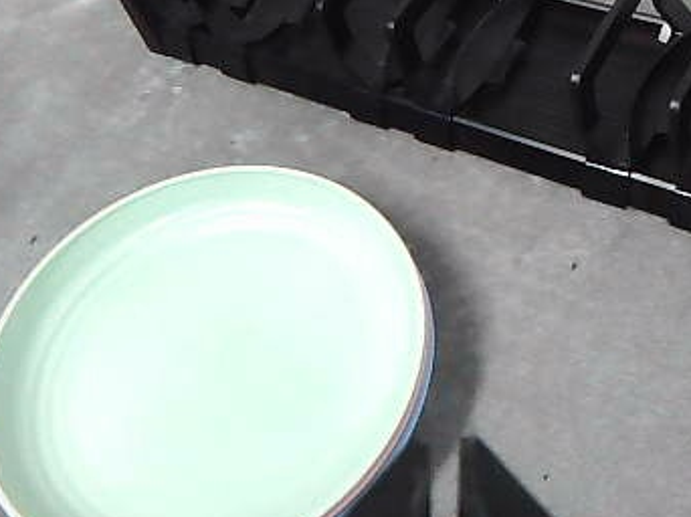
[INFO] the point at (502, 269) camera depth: 44.1 centimetres
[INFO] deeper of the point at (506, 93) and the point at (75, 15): The point at (75, 15)
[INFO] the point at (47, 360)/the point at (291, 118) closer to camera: The point at (47, 360)
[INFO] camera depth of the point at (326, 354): 42.7 centimetres
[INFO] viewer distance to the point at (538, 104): 48.1 centimetres
